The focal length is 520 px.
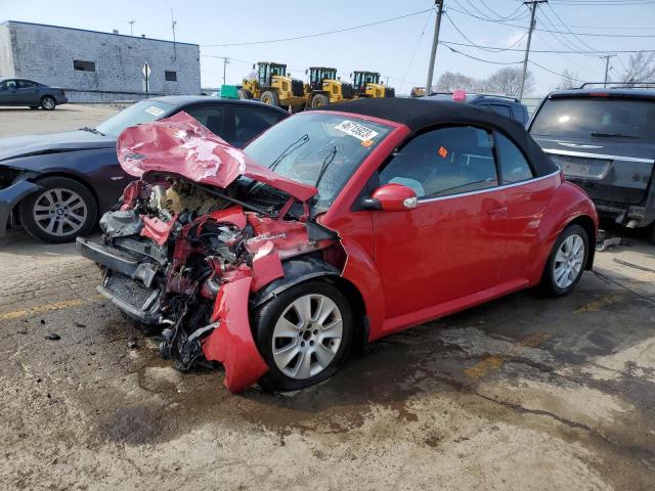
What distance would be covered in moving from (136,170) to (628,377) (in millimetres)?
3602

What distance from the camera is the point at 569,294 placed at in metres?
4.96

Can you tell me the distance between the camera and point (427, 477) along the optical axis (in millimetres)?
2465

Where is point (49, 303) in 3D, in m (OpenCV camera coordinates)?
(-2.22, 0.46, 4.16)

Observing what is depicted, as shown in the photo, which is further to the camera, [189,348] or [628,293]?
[628,293]

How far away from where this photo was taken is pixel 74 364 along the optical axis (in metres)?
3.29

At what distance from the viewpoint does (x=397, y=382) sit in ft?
10.7

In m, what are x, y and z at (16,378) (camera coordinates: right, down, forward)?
(-1.85, 0.80, 3.11)

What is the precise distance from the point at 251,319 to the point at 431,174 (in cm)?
161

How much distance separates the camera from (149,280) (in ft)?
10.4

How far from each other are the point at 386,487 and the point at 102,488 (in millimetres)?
1267

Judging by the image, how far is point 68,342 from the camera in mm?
3562

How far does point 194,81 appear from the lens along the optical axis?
4919cm

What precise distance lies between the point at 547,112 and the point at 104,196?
231 inches

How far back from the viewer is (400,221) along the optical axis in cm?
330

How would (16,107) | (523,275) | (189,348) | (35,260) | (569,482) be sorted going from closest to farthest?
(569,482), (189,348), (523,275), (35,260), (16,107)

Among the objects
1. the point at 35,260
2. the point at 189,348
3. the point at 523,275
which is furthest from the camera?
the point at 35,260

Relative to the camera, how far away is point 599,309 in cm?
464

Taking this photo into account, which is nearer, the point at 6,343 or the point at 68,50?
the point at 6,343

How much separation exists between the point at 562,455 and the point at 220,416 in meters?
1.79

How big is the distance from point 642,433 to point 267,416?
2.06 m

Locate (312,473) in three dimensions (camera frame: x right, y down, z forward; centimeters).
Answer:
(-7, 107, 246)

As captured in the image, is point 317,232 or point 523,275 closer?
point 317,232
